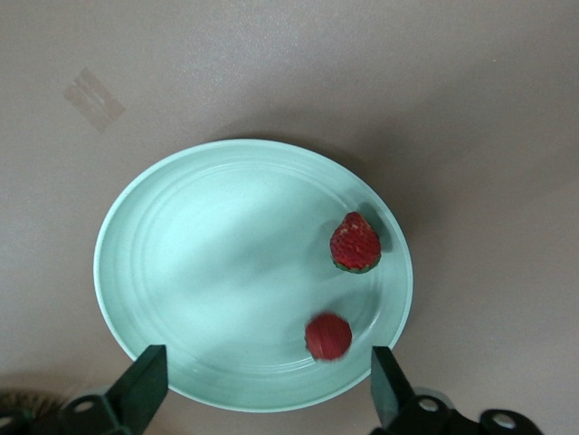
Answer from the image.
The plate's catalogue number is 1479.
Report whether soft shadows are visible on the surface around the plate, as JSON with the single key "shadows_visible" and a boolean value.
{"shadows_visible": true}
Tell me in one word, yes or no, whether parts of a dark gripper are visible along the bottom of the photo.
Yes
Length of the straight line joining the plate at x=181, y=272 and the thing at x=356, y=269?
11.7 centimeters.
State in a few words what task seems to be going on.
Handling strawberries on a plate
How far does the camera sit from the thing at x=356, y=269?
20.6 centimeters.
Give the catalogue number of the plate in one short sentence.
The plate's catalogue number is 1479.
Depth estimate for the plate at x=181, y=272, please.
23.6 centimeters.
